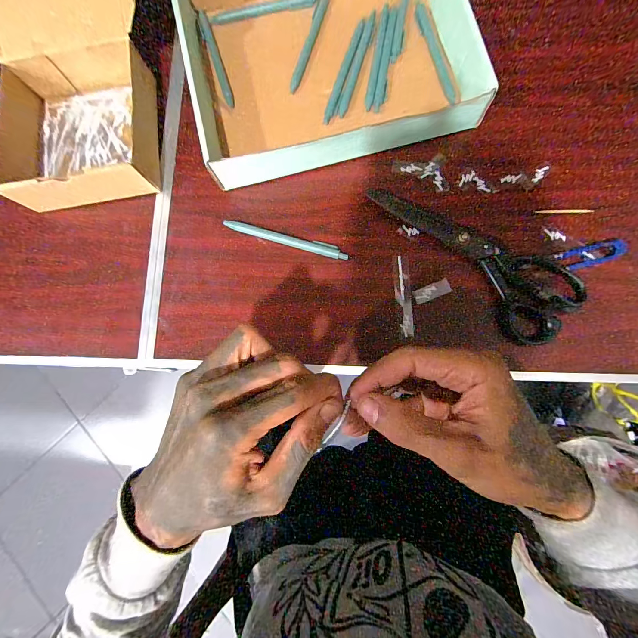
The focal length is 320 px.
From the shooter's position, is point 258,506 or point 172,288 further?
point 172,288

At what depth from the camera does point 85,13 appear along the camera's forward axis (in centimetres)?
34.7

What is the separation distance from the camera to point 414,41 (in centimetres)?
37.1

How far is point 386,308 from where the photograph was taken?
34.5 centimetres

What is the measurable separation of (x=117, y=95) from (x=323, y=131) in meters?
0.263

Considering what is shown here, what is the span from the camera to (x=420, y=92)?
36.5 centimetres

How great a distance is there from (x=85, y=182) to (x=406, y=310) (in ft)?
1.207

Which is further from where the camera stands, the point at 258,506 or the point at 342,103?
the point at 342,103

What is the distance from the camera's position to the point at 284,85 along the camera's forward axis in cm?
38.3

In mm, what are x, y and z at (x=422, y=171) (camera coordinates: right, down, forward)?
(119, -169, 363)

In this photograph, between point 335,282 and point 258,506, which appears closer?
point 258,506

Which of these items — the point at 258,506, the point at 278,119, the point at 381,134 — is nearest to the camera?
the point at 258,506

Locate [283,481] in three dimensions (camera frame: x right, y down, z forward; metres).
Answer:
(-0.020, 0.092, 0.178)

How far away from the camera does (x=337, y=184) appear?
362mm

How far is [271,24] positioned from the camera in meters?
0.391

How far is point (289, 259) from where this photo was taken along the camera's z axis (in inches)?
13.96

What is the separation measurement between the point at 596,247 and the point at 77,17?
1.999 ft

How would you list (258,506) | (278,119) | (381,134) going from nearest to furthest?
(258,506)
(381,134)
(278,119)

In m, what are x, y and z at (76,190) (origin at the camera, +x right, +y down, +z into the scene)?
(-0.260, -0.138, 0.339)

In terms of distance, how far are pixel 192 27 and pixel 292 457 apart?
499 millimetres

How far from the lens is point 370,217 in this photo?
0.358m

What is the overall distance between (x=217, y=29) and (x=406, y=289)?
1.306 feet

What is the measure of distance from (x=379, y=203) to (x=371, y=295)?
0.107 meters
